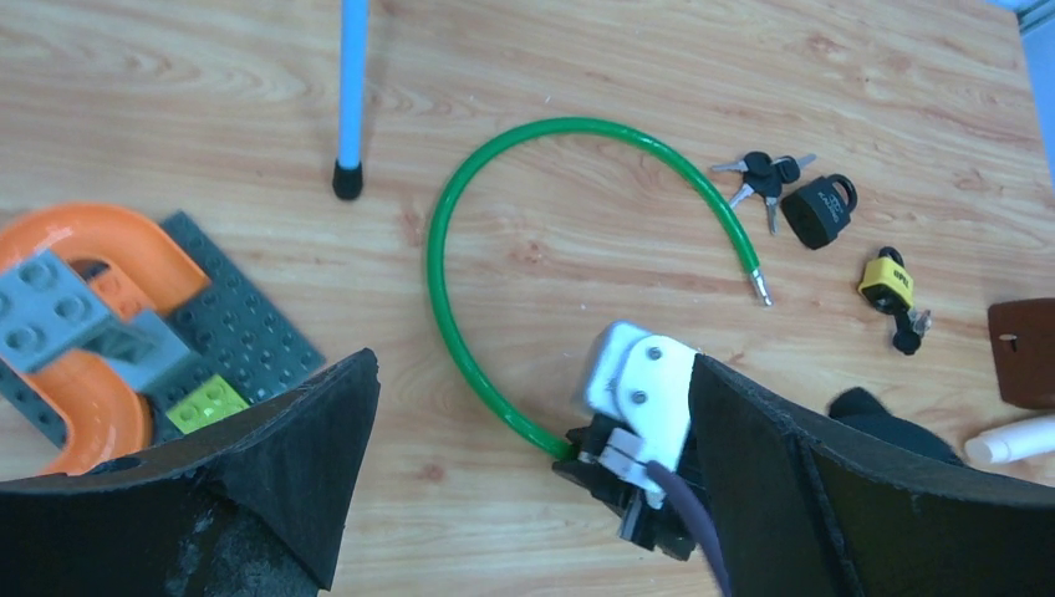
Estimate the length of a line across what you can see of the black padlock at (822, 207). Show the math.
Real size ≈ 5.2 cm
Edges: (810, 183), (837, 234)
Size in pixels = √((837 − 810)² + (234 − 183)²) = 58 px
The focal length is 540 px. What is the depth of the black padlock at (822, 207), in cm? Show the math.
Depth = focal length × real size ÷ size in pixels = 540 × 5.2 ÷ 58 = 48.4 cm
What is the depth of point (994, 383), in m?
0.554
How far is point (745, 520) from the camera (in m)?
0.108
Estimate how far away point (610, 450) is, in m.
0.212
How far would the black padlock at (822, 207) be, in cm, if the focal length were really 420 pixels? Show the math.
Depth = focal length × real size ÷ size in pixels = 420 × 5.2 ÷ 58 = 37.7 cm
